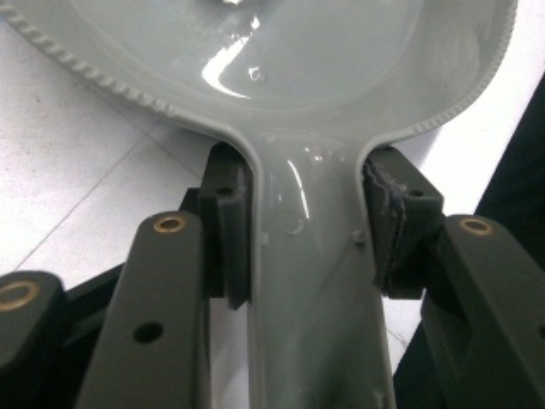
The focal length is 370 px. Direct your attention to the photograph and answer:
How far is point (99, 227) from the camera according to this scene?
0.325 ft

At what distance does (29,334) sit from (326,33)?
4.49 inches

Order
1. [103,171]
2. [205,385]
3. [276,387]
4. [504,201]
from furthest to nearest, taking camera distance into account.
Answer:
1. [504,201]
2. [103,171]
3. [276,387]
4. [205,385]

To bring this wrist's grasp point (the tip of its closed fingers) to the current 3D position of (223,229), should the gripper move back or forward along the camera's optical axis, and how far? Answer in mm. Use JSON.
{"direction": "back", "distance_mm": 29}

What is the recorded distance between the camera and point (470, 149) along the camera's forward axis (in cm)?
14.7

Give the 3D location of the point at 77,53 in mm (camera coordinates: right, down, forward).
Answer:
(-44, -34, 83)

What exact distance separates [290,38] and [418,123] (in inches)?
1.88

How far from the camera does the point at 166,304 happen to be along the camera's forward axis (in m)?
0.057

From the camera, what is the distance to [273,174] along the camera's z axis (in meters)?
0.093

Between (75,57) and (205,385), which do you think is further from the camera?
(75,57)

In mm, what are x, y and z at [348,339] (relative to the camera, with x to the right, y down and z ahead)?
(17, 30, 81)

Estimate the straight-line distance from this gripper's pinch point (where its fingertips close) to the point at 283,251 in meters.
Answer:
0.026

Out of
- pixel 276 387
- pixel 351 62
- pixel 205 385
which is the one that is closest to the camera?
pixel 205 385

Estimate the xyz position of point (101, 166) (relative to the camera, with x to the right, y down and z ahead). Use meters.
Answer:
(-0.047, -0.011, 0.102)

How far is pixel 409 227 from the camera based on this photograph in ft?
0.257

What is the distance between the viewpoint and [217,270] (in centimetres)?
8.3

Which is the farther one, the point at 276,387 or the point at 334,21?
the point at 334,21

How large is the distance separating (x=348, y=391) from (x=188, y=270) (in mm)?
42

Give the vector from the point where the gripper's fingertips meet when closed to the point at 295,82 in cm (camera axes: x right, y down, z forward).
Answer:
(0.1, -3.3, 0.7)

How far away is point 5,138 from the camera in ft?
0.315

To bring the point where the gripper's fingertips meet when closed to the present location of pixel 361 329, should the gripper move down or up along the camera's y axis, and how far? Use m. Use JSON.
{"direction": "down", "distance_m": 0.032}

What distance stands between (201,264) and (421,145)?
0.346ft

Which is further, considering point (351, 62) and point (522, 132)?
point (522, 132)

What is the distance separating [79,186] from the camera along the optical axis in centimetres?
9.9

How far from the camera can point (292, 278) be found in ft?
0.279

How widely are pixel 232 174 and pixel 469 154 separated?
0.350 feet

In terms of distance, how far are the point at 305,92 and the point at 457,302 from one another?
0.075m
